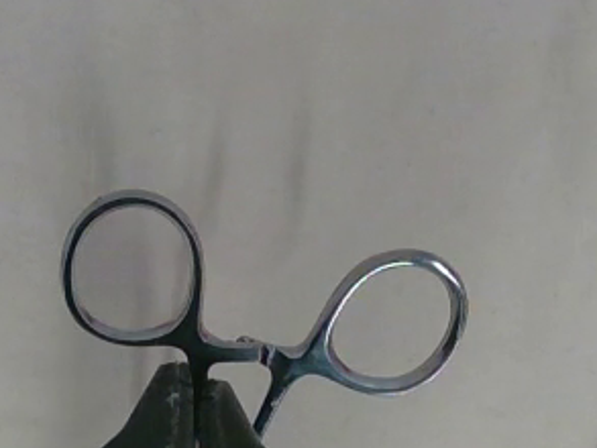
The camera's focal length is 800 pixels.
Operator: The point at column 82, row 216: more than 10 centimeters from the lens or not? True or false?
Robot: true
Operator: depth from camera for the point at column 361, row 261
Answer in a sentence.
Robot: From the lens, the point at column 361, row 261 is about 19 centimeters away.
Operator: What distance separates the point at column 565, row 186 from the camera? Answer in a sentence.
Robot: The distance between the lens and the point at column 565, row 186 is 20 centimeters.
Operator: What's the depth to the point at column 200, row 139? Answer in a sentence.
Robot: The distance from the camera to the point at column 200, row 139 is 17 centimeters.
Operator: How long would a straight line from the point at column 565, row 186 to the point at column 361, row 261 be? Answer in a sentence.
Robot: As the crow flies, the point at column 565, row 186 to the point at column 361, row 261 is 5 centimeters.
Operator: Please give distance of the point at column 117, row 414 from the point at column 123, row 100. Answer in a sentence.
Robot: The estimated distance from the point at column 123, row 100 to the point at column 117, row 414 is 7 centimeters.
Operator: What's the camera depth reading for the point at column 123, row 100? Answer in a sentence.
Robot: The point at column 123, row 100 sits 17 centimeters from the camera.
